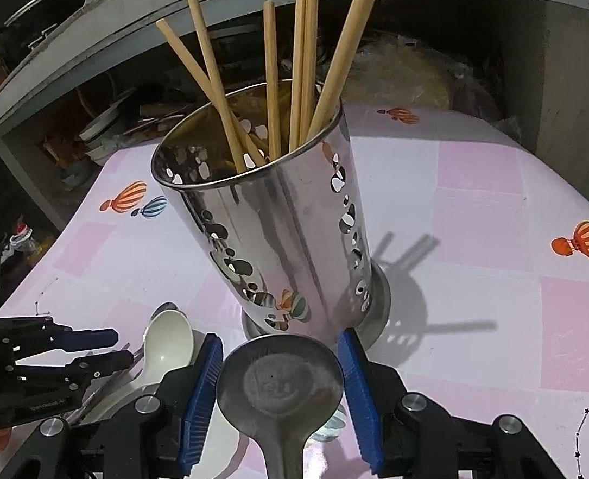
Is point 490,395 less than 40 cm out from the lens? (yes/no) yes
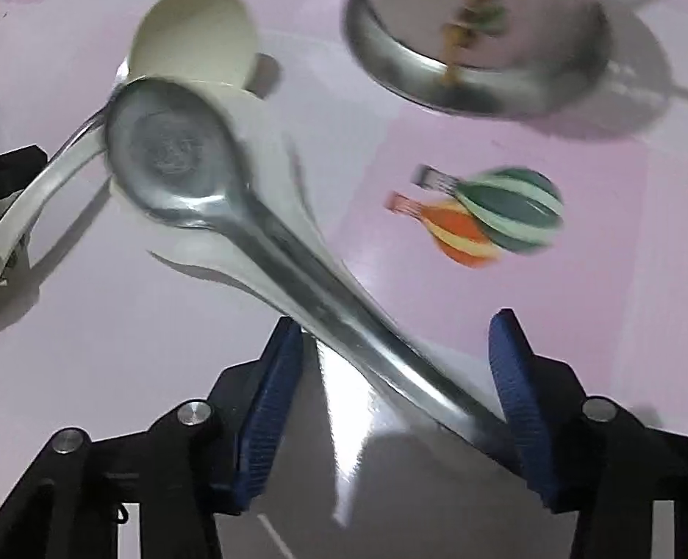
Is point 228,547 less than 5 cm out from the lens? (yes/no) no
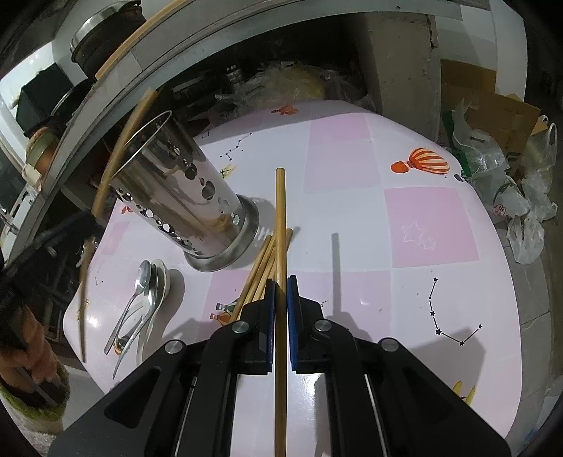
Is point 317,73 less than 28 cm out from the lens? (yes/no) no
